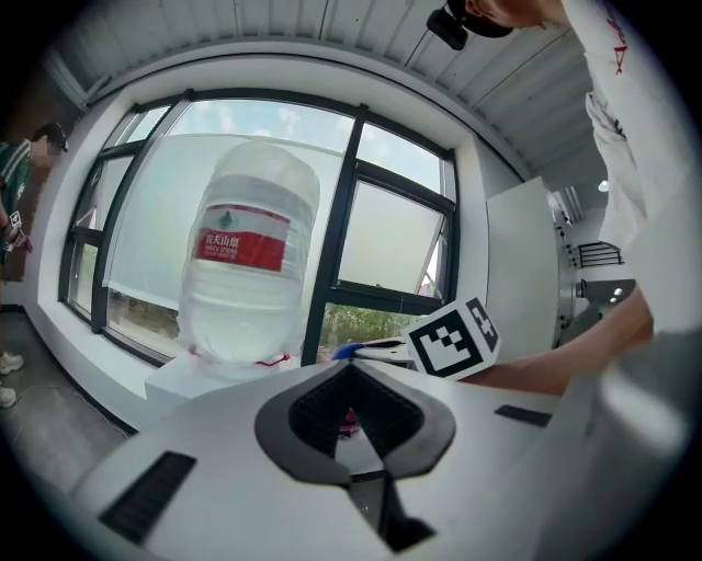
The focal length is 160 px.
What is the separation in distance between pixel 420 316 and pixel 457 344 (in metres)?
1.030

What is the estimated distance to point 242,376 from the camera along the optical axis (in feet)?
0.864

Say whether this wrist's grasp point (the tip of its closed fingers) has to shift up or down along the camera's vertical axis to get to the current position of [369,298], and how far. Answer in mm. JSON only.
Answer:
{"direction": "down", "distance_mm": 50}

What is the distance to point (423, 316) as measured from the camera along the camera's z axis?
1102 mm

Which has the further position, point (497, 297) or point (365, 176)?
point (365, 176)

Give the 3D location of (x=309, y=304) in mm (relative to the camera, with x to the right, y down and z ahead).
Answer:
(-217, 121, 833)

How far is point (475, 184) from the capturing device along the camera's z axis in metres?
1.002

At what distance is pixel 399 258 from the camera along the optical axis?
1183mm

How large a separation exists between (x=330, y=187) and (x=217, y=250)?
3.115 ft

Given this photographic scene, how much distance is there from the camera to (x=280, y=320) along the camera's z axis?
297 mm

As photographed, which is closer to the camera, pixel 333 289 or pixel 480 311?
pixel 480 311

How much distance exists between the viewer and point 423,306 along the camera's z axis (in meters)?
1.050

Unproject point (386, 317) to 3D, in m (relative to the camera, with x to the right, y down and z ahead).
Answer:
(0.246, 0.261, 1.146)

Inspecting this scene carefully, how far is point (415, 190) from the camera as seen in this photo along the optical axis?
1.093 m

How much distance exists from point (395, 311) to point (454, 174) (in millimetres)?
1319

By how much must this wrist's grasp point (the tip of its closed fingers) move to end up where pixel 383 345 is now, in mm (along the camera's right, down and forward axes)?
(40, 45, 129)

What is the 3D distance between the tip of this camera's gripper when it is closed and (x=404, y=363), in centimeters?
7.1

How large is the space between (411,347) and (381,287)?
2.693ft

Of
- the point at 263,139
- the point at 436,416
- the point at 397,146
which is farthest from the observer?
the point at 397,146

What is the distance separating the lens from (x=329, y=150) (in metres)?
0.983

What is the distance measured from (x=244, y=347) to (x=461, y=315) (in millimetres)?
332

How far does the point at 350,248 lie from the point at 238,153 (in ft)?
2.837

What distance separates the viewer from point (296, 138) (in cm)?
93.6

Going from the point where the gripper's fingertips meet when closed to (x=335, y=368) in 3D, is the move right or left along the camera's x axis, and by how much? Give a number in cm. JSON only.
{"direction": "left", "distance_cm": 1.8}

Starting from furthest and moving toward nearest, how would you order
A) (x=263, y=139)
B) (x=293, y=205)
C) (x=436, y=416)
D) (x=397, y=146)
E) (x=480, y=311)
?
(x=397, y=146) → (x=263, y=139) → (x=293, y=205) → (x=480, y=311) → (x=436, y=416)

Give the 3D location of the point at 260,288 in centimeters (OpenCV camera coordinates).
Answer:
(-15.2, 1.4, 25.6)

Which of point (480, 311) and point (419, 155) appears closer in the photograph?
point (480, 311)
